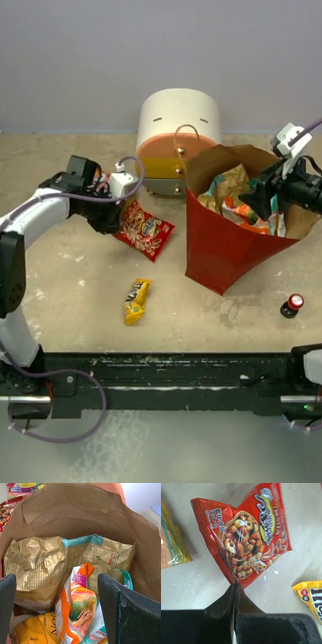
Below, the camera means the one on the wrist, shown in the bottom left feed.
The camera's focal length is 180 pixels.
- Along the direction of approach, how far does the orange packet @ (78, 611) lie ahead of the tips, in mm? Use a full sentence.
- Along the tool axis, the orange packet @ (78, 611) sits beyond the tool tip by 30 millimeters.
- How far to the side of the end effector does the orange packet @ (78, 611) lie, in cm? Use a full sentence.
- The side-to-side move that centers the gripper on the orange packet @ (78, 611) is 3.2 centimeters to the right.
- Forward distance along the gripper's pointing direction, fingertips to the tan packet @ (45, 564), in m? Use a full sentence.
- Counting only the direction the gripper points, the tan packet @ (45, 564) is ahead of the jaw tips by 0.117 meters.
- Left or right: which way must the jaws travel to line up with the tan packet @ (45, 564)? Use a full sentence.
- Compared with the jaws, the tan packet @ (45, 564) is off to the left.
